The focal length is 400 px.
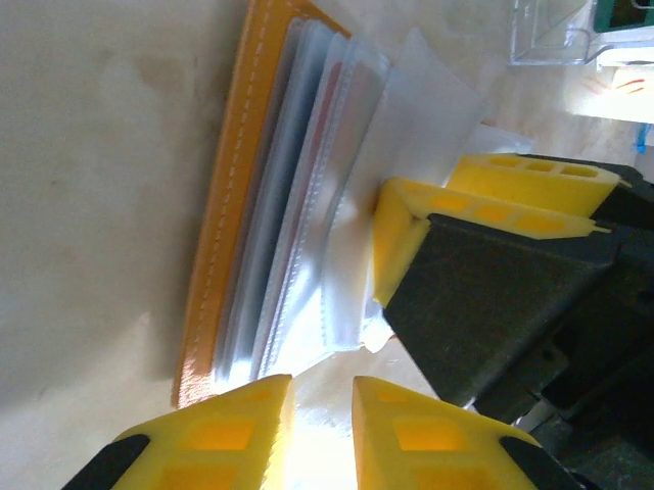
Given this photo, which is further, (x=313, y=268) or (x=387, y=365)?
(x=387, y=365)

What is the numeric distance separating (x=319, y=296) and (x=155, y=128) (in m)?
0.07

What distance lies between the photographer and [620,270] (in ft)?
0.26

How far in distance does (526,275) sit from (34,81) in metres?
0.10

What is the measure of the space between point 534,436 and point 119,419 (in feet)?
0.35

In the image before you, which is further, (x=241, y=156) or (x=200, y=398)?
(x=200, y=398)

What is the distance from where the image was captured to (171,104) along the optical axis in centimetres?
8.4

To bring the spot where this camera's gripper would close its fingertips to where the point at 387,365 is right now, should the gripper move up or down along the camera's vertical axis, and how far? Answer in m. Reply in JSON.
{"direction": "down", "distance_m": 0.025}

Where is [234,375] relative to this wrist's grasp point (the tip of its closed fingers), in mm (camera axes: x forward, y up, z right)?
(21, -2, -25)

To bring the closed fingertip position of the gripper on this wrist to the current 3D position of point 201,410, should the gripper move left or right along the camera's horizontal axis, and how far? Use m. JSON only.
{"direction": "left", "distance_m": 0.022}

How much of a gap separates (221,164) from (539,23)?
0.18 m

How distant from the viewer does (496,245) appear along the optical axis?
0.09m

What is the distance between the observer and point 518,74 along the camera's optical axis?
0.638ft

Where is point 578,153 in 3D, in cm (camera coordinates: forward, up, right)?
(32.3, 7.7, 21.0)

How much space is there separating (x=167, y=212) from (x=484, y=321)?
7.9 cm

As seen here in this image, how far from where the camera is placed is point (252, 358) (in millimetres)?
117

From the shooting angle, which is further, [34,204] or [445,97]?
[445,97]

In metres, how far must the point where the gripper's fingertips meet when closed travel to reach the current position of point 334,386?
0.08

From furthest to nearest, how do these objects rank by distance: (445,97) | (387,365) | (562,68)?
(562,68)
(387,365)
(445,97)

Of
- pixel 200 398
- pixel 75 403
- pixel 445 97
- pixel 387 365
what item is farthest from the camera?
pixel 387 365

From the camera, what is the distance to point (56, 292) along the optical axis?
0.08 m

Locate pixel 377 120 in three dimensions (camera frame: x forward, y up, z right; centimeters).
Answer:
(11.7, 3.7, 1.7)

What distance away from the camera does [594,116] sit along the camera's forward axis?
1.044 ft

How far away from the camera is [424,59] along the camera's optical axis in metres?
0.14

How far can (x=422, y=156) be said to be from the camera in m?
0.14

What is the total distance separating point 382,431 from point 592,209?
9.9 cm

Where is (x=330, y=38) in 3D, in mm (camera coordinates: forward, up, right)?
(94, 50, 2)
